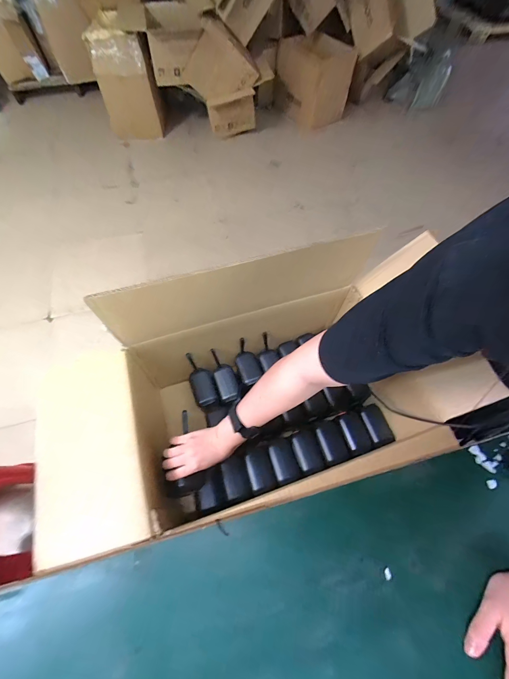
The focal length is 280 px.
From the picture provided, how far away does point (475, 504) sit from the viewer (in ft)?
1.274

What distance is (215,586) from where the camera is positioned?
339 mm

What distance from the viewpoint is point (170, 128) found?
6.868ft

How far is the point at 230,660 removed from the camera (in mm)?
306

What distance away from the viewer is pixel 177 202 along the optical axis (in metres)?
2.065

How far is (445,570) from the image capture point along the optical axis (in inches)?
13.73

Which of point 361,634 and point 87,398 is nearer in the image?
point 361,634

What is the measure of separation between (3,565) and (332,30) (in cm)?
302.5

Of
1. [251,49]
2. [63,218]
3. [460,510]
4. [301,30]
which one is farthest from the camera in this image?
[251,49]

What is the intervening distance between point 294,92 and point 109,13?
1245 millimetres

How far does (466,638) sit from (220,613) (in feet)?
0.933

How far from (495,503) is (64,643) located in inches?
22.21

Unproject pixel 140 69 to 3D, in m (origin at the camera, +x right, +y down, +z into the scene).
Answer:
(-0.662, -1.555, 1.688)

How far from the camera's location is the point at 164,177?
2.074 m

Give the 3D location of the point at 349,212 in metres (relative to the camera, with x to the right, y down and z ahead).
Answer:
(0.648, -0.858, 2.002)

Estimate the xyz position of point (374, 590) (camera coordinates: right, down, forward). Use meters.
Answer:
(0.145, 0.306, 0.338)

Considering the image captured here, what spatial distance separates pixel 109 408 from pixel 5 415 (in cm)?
38.3

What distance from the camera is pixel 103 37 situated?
5.034 feet

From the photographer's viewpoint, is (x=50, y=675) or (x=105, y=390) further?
(x=105, y=390)

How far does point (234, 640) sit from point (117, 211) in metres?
1.957

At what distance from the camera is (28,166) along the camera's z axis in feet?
6.090

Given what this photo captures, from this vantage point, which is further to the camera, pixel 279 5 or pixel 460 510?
pixel 279 5

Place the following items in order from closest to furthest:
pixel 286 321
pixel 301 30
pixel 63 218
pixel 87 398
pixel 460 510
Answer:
pixel 460 510
pixel 286 321
pixel 87 398
pixel 63 218
pixel 301 30
